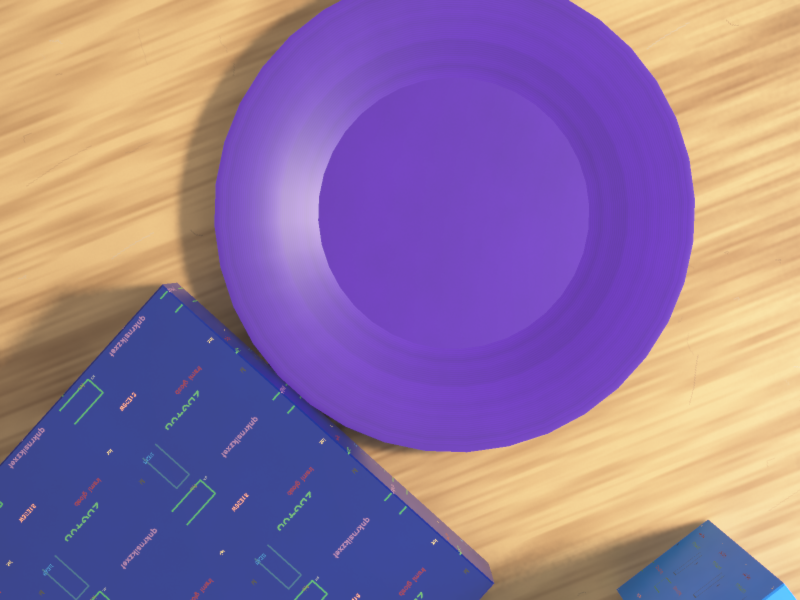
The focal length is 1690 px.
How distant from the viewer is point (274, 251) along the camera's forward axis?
0.837 meters

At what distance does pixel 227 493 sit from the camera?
79.7 cm

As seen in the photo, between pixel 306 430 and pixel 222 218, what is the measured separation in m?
0.115

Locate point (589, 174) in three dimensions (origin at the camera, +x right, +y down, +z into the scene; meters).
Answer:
(0.094, -0.062, 0.843)

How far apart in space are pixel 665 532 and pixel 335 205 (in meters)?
0.233

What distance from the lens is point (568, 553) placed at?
85.3cm

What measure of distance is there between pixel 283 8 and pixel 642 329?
0.785 ft

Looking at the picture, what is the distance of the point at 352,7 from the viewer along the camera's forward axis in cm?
82.7

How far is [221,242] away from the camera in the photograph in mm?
829

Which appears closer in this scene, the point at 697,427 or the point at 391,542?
the point at 391,542

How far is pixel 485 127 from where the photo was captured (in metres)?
0.843

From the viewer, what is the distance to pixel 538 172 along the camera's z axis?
2.768ft

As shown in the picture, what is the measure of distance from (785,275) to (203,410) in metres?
0.298

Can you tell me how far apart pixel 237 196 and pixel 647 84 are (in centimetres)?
20.8

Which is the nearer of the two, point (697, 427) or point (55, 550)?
point (55, 550)

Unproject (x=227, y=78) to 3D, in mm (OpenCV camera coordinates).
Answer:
(-86, -111, 846)

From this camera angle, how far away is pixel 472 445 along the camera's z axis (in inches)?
32.73

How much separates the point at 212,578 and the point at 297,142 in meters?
0.216

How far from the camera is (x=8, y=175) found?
848mm

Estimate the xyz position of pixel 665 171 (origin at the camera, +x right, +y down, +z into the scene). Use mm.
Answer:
(130, -63, 831)
